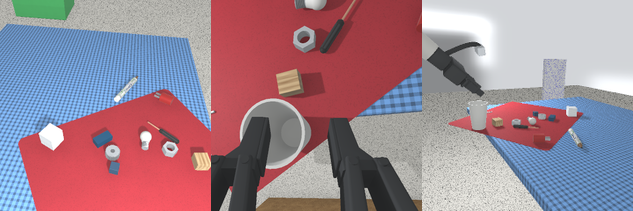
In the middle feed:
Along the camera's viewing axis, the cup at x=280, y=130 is 26.9 cm out.
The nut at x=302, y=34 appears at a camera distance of 28.4 cm.
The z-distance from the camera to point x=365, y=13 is 28.3 cm.
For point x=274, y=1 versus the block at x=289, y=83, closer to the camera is the block at x=289, y=83.
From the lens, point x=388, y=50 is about 27.0 cm away.
